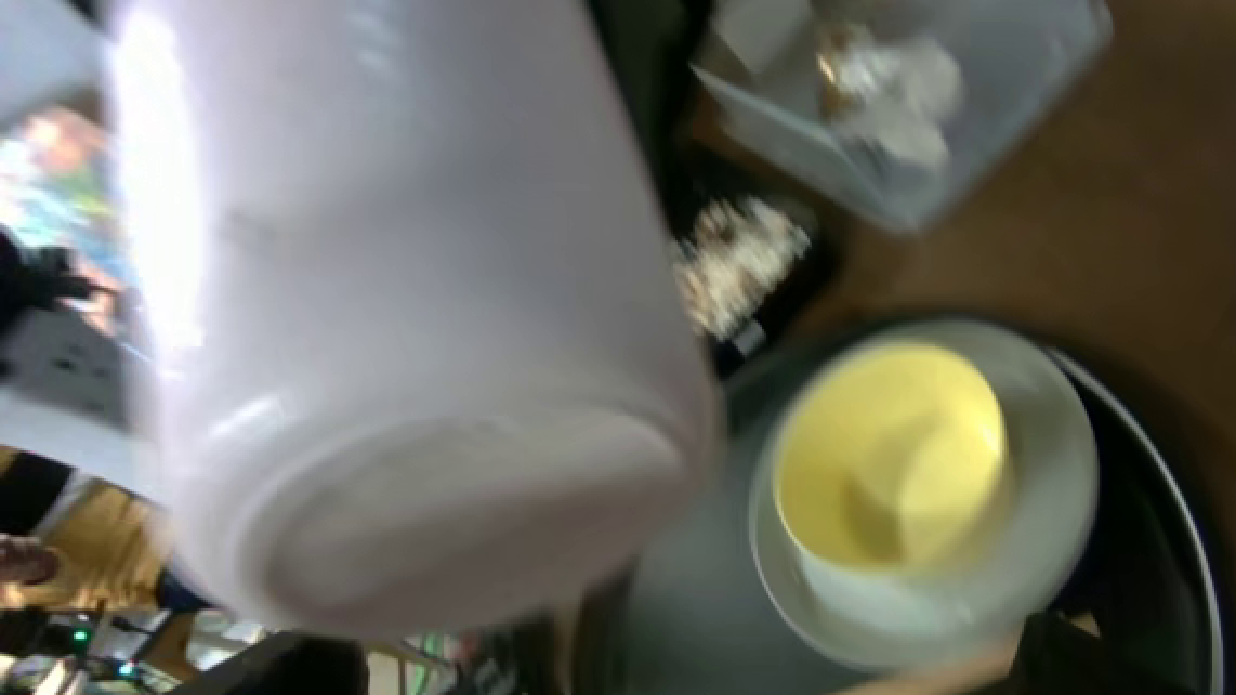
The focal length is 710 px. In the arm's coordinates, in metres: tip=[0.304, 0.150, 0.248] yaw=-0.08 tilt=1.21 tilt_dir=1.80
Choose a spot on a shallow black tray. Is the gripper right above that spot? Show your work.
Shallow black tray: at (695, 663)
Where the gripper would land: below the image
Offset right in the image ≈ -0.209 m
Offset up in the image ≈ 0.102 m
Image right, in the arm's axes = (cos(yaw), sin(yaw)) = (cos(-0.08), sin(-0.08)) = (0.997, -0.080)
Image up, in the arm's axes = (-sin(yaw), cos(yaw)) = (0.080, 0.997)
Move = offset right × image right + offset up × image up = -0.209 × (0.997, -0.080) + 0.102 × (0.080, 0.997) = (-0.200, 0.118) m
Goal = tip + move = (0.304, 0.150) + (-0.200, 0.118) = (0.104, 0.268) m
Length of the move = √((-0.200)² + 0.118²) = 0.232 m
Lined up (within 0.02 m)? 0.232 ≥ 0.02, so no
